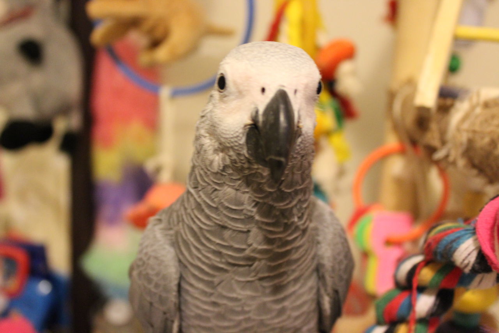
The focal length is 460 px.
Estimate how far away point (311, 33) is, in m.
0.340
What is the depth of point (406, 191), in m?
0.374
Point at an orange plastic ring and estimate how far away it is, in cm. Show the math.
Location: (382, 155)
Endpoints: (365, 159), (433, 223)
Span in the image = sqrt((433 - 365)^2 + (223 - 159)^2) = 93 px
Actual span: about 7.0 cm
Distance from the camera = focal length * actual span / span in the image = 460 * 7.0 / 93 = 34.6 cm
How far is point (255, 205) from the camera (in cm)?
23.6
